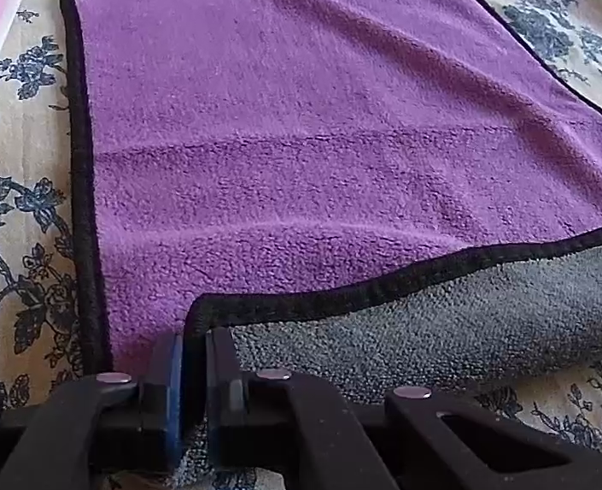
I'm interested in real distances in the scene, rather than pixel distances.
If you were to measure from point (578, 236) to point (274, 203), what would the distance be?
5.26 inches

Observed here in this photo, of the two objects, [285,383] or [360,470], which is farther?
[285,383]

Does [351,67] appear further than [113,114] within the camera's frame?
Yes

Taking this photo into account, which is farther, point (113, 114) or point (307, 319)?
point (113, 114)

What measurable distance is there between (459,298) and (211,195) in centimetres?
10.0

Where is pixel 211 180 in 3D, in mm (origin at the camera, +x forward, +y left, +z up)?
(244, 35, 25)

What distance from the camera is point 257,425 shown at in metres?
0.098

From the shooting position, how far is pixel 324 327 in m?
0.179

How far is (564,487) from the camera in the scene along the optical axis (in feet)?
0.235

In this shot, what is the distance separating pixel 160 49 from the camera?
0.301 metres

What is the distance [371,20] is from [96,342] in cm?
24.4

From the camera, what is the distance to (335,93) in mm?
298

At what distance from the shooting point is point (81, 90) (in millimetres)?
272

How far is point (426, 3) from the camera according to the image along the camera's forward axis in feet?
1.285

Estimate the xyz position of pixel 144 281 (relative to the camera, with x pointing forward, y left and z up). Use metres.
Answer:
(0.199, 0.049, -0.012)

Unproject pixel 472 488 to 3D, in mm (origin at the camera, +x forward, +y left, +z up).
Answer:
(72, -22, -30)

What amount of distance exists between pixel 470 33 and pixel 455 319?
0.244 meters

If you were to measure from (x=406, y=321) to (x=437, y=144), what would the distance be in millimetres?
122

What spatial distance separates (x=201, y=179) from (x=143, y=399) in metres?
0.153

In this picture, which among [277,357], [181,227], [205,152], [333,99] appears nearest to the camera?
[277,357]

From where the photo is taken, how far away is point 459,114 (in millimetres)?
305

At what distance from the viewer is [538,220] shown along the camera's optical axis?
0.875 ft

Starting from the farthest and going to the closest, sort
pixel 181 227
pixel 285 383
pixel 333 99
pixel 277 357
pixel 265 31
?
1. pixel 265 31
2. pixel 333 99
3. pixel 181 227
4. pixel 277 357
5. pixel 285 383
